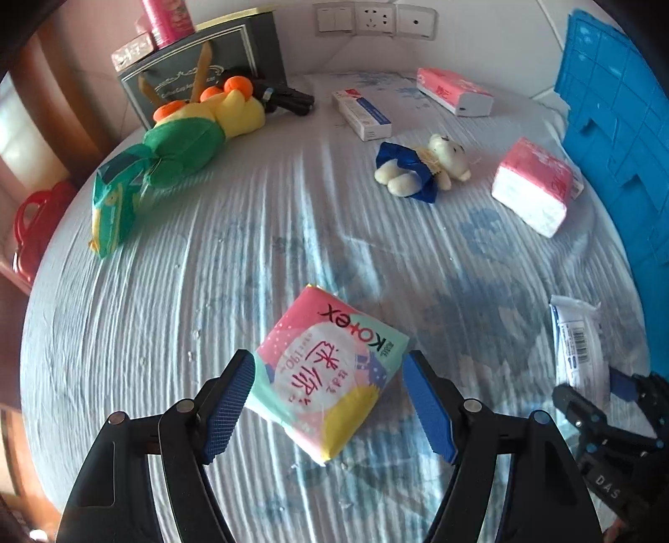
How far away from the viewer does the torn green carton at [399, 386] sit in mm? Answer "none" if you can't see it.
none
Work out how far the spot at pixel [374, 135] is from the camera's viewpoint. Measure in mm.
268 mm
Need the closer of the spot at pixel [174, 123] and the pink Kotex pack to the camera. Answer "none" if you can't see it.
the pink Kotex pack
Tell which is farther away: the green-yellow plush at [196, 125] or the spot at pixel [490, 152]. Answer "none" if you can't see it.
the spot at pixel [490, 152]
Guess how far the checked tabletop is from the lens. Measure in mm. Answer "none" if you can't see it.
none
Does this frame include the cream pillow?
no
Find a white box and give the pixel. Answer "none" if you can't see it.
[362, 112]
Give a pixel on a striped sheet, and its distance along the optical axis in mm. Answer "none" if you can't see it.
[208, 271], 214 mm
